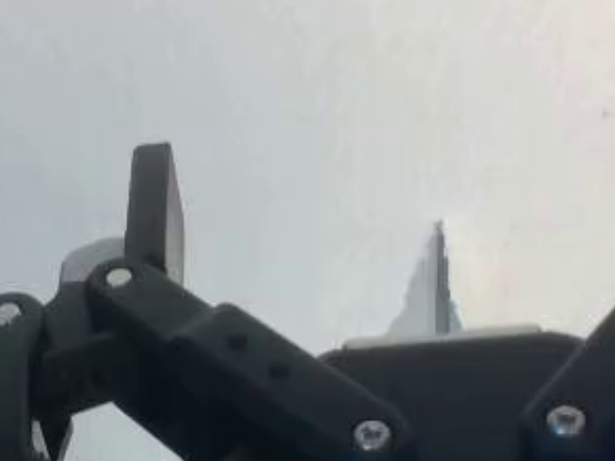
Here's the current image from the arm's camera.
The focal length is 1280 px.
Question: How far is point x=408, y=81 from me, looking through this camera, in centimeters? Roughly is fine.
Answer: 65cm

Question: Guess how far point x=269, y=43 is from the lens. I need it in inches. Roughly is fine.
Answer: 25in

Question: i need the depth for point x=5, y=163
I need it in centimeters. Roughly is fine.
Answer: 68cm

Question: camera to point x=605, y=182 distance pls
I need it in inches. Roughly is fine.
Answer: 27in

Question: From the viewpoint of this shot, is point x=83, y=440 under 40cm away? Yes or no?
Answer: no

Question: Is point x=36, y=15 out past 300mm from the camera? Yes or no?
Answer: yes

